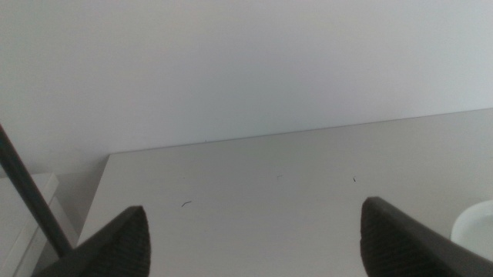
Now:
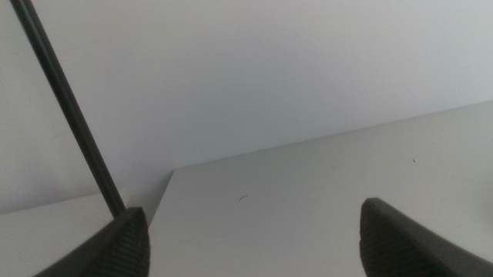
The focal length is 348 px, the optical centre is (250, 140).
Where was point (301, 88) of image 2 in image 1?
[255, 85]
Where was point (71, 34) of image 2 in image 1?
out of view
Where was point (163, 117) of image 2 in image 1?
[99, 99]
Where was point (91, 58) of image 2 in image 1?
[11, 25]
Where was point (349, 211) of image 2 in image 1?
[290, 232]
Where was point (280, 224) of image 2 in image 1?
[222, 241]
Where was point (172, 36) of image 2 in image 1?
[114, 13]
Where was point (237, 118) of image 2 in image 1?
[184, 108]
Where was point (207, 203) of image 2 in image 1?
[146, 204]
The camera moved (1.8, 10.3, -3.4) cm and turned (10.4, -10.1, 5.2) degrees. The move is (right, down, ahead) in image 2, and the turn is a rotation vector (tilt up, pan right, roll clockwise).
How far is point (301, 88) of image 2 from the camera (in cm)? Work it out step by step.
Match in image 1: (255, 85)
Lens distortion: small
Corrected for the turn = (255, 85) rotated by (-10.4, 10.1, -5.2) degrees = (315, 145)
Disparity in y = 145 - 88 = 57 px
Pixels from centre = 145 - 140 = 5 px
Depth = (focal length · move down - pixels from centre · move ahead) / disparity = (348 · 10.3 - 5 · (-3.4)) / 57 = (3584.4 - (-17)) / 57 = 3601.4 / 57 = 63.2 cm
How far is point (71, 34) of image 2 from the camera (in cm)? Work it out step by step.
Match in image 1: out of view, so can't triangulate
Estimated depth ≈ 58.8 cm
